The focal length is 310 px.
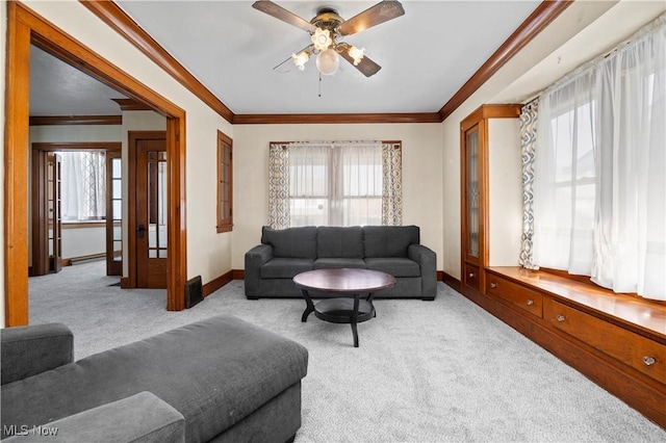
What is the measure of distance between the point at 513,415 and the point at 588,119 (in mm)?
2415

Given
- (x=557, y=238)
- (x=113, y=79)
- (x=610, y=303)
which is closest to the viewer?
(x=610, y=303)

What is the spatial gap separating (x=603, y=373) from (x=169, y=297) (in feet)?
12.6

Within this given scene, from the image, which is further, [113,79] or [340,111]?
[340,111]

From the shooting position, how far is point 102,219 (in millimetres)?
7691

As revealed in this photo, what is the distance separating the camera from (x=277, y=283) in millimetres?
3893

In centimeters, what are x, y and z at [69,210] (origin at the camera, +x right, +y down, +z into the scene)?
(-648, -27, 763)

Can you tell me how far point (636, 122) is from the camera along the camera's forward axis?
2135 millimetres

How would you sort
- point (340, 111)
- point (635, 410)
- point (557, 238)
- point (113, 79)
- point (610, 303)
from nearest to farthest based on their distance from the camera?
point (635, 410)
point (610, 303)
point (113, 79)
point (557, 238)
point (340, 111)

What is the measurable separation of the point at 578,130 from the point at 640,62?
2.17 ft

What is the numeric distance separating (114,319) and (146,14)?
2834mm

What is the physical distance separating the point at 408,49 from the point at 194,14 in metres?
1.87

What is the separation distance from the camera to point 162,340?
4.71 feet

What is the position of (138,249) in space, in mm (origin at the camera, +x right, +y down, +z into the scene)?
(-2796, 397, 4473)

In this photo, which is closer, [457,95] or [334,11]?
[334,11]

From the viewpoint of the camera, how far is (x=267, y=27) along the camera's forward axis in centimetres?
260

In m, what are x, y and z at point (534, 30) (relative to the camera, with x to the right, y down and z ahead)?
(1.57, -1.49, 2.42)

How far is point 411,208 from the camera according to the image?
498cm

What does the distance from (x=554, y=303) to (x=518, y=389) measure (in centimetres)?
84

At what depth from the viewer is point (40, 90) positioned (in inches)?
162

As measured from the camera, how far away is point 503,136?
3484 mm

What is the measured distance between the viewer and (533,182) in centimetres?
326
